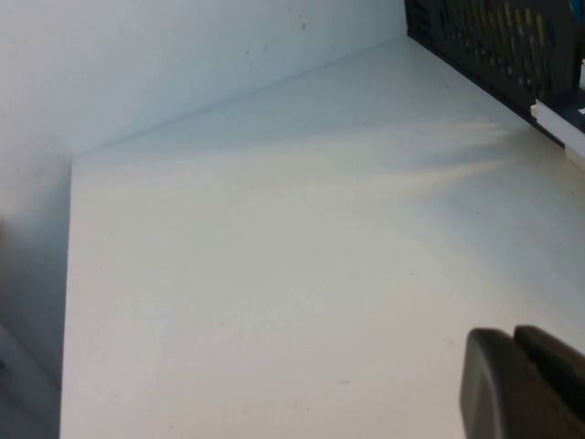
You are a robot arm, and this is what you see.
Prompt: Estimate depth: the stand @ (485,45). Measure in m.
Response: 0.455 meters.

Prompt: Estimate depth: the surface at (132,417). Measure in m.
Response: 0.314 meters.

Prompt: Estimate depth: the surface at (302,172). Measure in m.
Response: 0.458 meters.

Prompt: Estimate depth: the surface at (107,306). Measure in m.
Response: 0.389 meters.

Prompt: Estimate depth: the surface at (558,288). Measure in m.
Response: 0.313 meters.

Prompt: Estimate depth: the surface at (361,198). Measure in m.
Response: 0.414 meters.

